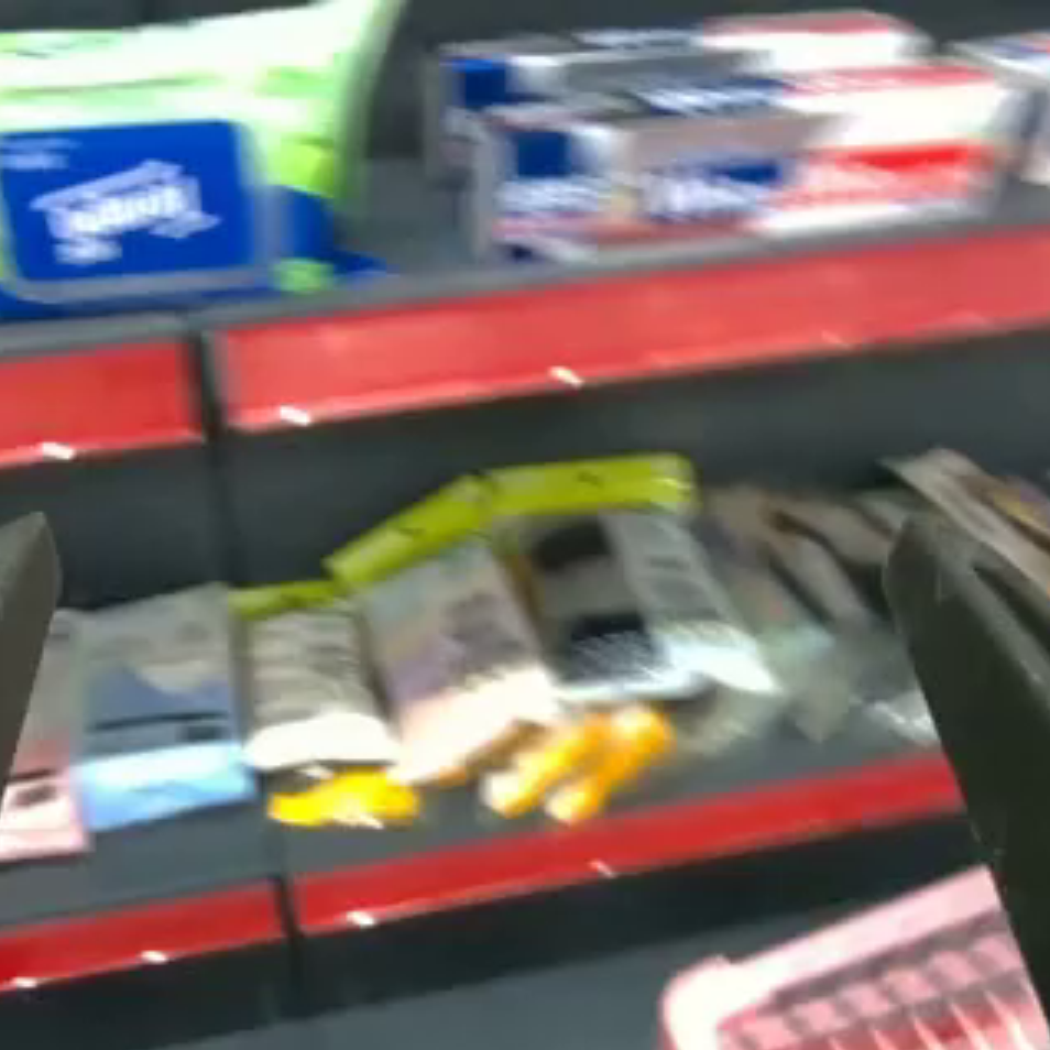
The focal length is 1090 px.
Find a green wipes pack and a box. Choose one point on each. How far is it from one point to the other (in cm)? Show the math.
Green wipes pack: pixel (110, 163), depth ≈ 40.5 cm
Box: pixel (764, 153), depth ≈ 45.7 cm
Gap across the image ≈ 26.6 cm
Depth gap = 45.7 − 40.5 = 5.2 cm
Total distance = √(gap across the image² + depth gap²) = √(26.6² + 5.2²) = 27.1 cm
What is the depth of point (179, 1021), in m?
1.052
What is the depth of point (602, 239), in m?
0.469
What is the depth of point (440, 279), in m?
0.455
